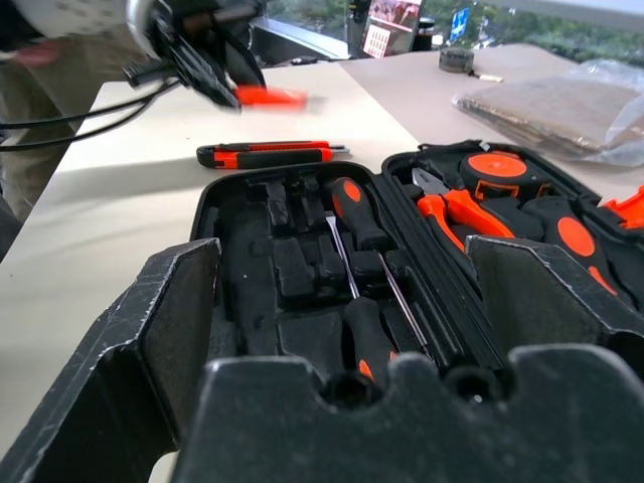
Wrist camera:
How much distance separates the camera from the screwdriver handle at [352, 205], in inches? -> 11.8
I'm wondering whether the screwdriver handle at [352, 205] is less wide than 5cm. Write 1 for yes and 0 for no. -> 1
